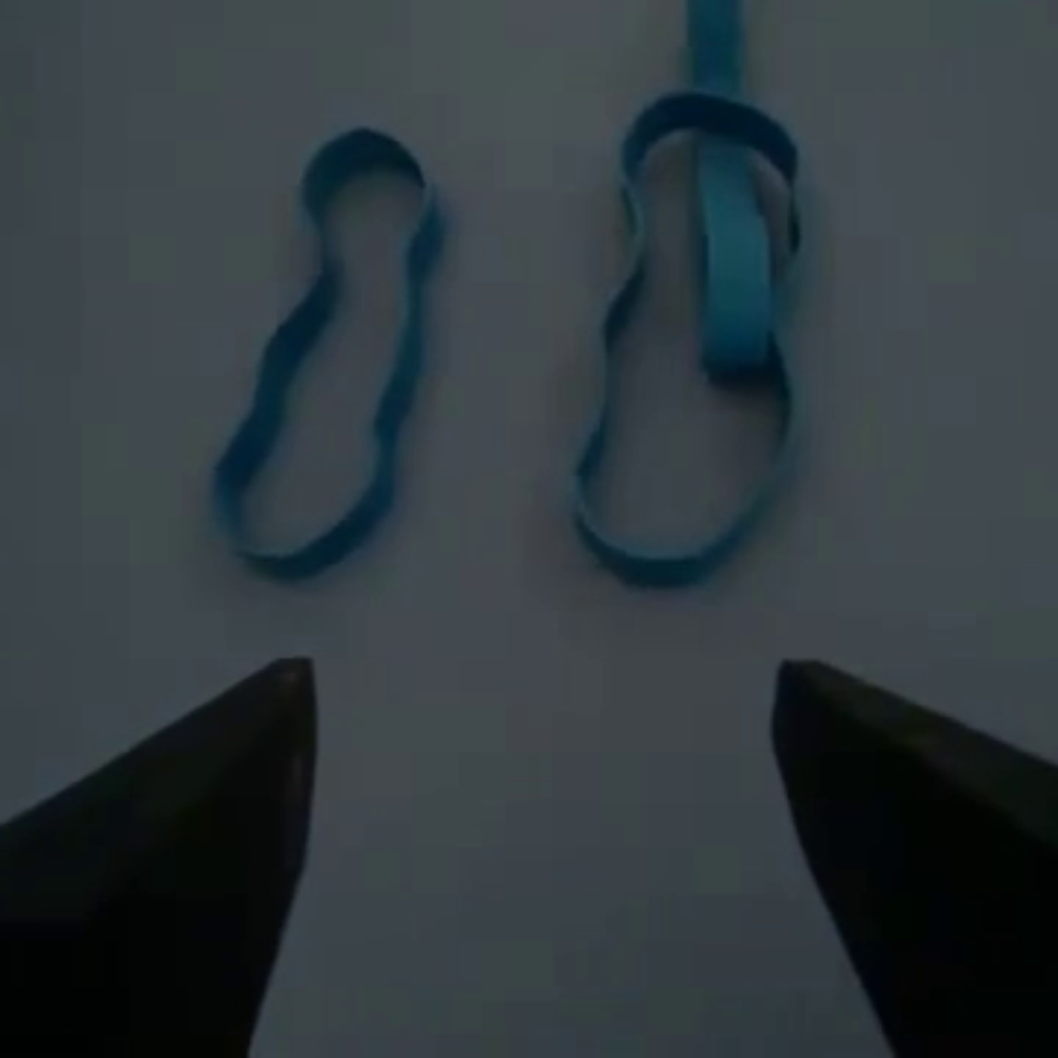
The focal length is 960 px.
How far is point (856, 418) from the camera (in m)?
0.244
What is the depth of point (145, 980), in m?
0.062
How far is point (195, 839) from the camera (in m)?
0.069
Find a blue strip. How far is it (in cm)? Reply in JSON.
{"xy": [362, 151], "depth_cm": 31.5}
